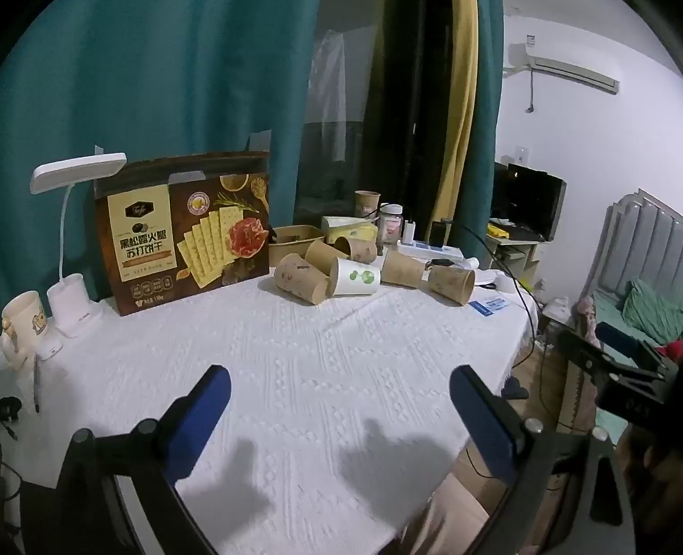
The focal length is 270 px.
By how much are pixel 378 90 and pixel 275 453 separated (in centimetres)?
148.8

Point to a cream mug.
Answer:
[22, 320]

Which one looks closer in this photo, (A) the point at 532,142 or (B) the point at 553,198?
(B) the point at 553,198

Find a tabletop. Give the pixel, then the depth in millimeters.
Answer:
[342, 342], 393 millimeters

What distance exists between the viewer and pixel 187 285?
0.45m

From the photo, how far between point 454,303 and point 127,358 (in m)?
0.59

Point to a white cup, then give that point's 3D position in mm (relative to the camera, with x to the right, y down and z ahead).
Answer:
(356, 277), at (27, 0, 488)

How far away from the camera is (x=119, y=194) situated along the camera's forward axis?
12.12 inches

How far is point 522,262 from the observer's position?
147.4cm

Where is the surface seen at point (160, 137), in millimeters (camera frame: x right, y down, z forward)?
(-355, -282, 399)

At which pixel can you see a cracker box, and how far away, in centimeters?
(182, 235), 41.4 centimeters

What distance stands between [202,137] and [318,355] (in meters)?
0.51

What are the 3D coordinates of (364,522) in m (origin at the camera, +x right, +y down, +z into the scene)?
(0.021, 0.209, 0.163)

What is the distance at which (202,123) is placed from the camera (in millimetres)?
465

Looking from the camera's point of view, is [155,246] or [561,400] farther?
[561,400]

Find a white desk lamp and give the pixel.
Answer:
[76, 174]

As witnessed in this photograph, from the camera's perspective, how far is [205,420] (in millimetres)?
78

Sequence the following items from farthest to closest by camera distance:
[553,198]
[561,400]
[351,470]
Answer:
[553,198]
[561,400]
[351,470]

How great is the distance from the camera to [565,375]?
4.166 feet

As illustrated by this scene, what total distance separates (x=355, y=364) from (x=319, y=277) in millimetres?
169

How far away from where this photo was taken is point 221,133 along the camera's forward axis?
0.50 m

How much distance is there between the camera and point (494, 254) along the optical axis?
1.26m
